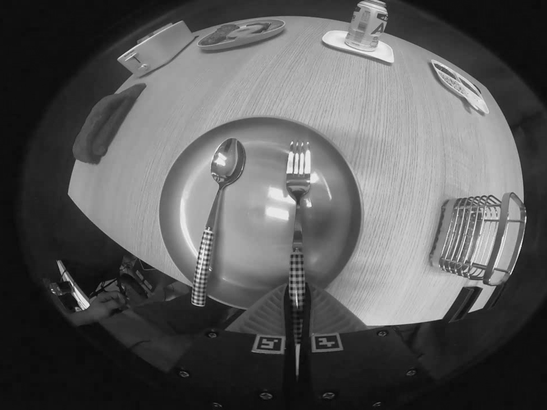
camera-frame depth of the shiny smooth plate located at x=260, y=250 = 7 inches
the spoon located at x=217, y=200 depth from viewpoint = 7 inches
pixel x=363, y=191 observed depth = 7 inches
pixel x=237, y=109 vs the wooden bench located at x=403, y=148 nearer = the wooden bench located at x=403, y=148
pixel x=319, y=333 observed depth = 3 inches
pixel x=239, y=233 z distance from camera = 7 inches
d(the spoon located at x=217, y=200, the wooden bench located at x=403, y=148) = 9 inches
